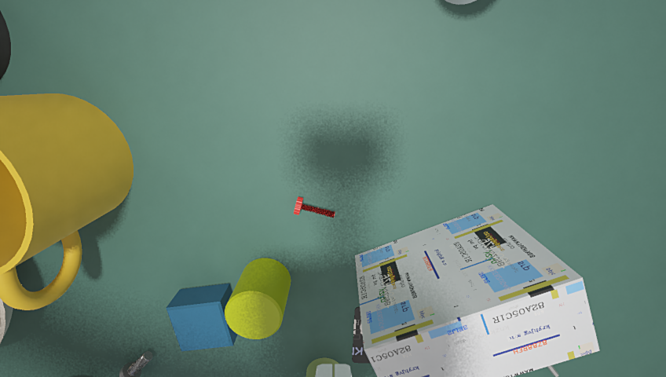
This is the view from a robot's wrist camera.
What's the depth to the block located at <201, 317>?
Answer:
23.6 cm, roughly.
What's the depth to the box located at <470, 302>?
Answer:
16.0 cm, roughly.
What's the depth to the mug located at <55, 184>?
Answer:
16.4 cm, roughly.
